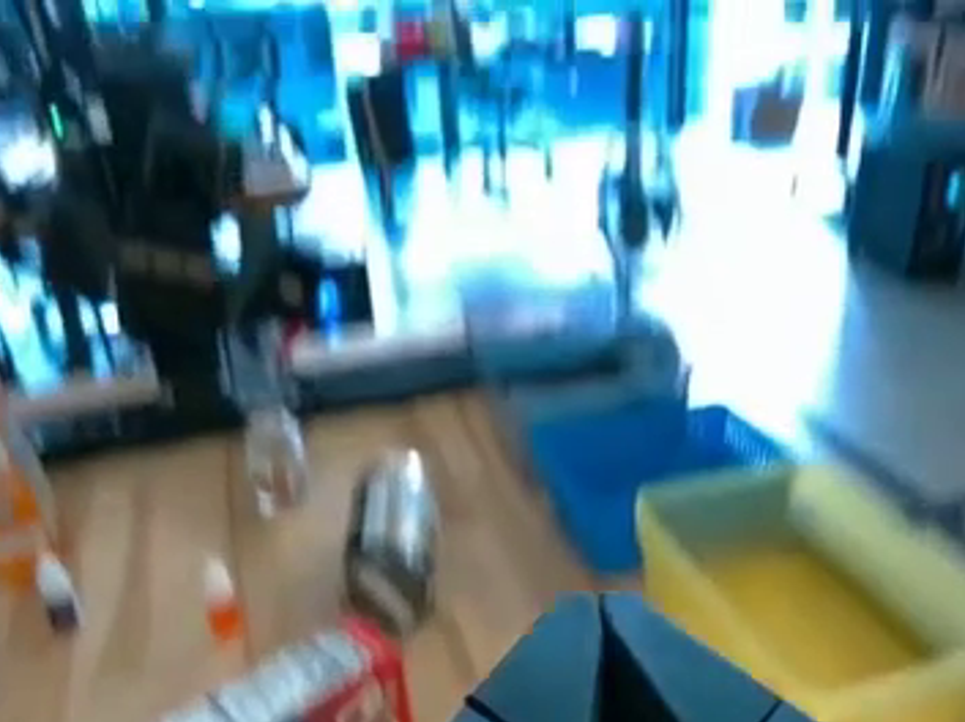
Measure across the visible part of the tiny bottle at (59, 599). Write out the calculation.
Physical span: about 4.9 cm
Edges: (43, 557), (72, 631)
Apparent span = sqrt((72 - 43)^2 + (631 - 557)^2) = 79 px
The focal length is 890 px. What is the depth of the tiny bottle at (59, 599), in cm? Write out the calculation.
Depth = focal length * physical span / apparent span = 890 * 4.9 / 79 = 55.2 cm
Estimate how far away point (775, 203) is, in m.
4.256
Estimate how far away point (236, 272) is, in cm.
56.9
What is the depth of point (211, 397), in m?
0.752
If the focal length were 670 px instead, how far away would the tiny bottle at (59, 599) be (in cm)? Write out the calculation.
Depth = focal length * physical span / apparent span = 670 * 4.9 / 79 = 41.6 cm
